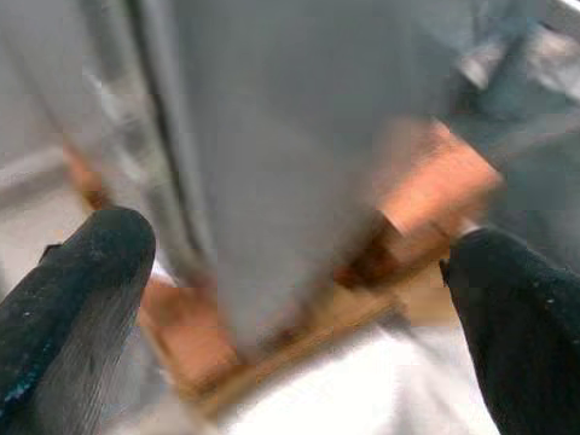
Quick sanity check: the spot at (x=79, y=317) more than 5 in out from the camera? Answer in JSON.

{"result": false}

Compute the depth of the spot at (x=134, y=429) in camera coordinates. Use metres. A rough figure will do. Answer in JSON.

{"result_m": 0.69}

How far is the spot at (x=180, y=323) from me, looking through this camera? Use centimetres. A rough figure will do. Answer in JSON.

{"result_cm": 71}

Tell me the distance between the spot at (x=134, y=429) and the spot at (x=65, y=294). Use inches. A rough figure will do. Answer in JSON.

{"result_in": 28}

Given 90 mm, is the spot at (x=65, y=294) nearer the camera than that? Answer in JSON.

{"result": true}

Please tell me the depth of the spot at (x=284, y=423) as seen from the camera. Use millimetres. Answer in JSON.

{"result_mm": 709}

